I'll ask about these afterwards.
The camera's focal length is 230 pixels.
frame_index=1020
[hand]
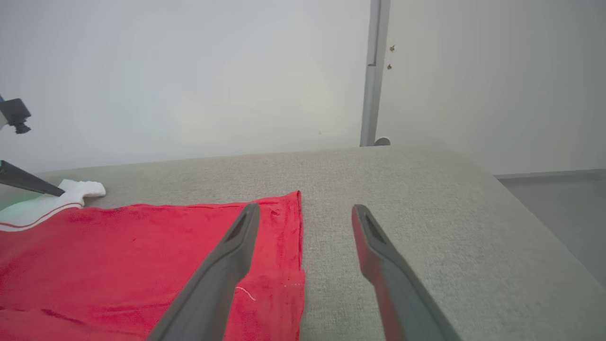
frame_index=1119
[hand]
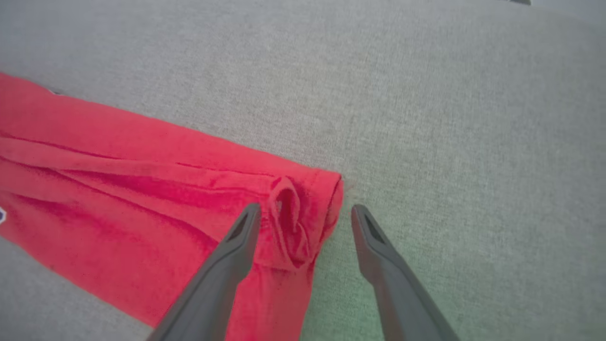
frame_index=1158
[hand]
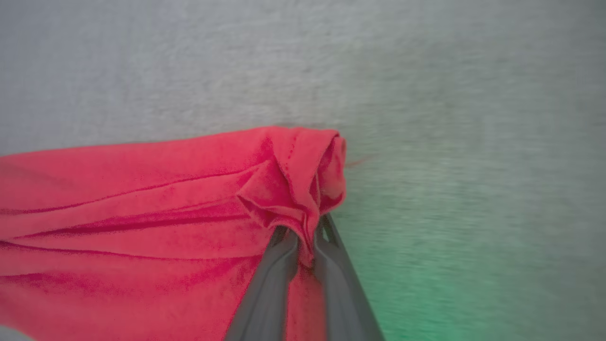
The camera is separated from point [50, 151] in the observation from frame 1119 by 16.7 cm.
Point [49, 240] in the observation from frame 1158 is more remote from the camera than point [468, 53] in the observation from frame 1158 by 2.0 cm.
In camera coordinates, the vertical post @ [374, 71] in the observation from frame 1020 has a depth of 51.6 cm.
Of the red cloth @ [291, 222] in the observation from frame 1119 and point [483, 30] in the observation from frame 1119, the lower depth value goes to the red cloth @ [291, 222] in the observation from frame 1119.
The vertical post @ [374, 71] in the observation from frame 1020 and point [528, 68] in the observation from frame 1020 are 37.9 cm apart.
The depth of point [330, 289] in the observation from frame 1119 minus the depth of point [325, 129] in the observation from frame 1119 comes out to -3.5 cm.
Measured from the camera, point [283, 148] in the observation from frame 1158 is 10.8 cm away.
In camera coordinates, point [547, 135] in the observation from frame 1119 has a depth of 15.8 cm.
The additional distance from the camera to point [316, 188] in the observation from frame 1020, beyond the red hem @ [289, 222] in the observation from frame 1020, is 5.7 cm.
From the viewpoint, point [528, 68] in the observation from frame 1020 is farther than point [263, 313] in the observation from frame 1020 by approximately 34.6 cm.
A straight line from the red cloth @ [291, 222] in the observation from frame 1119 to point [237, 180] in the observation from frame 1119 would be 4.4 cm long.
